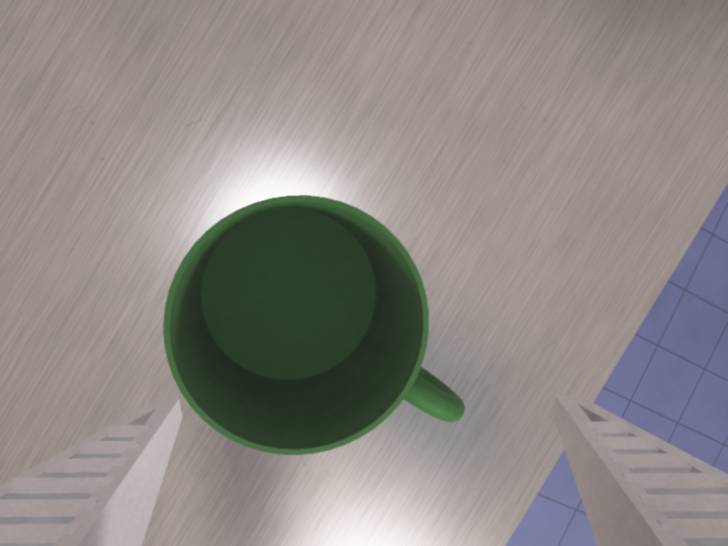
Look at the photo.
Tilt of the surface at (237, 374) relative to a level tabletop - 87°
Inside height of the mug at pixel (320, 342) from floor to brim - 3 inches
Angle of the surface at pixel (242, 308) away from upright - 90°
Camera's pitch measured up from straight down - 12°
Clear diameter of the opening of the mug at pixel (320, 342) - 3 inches
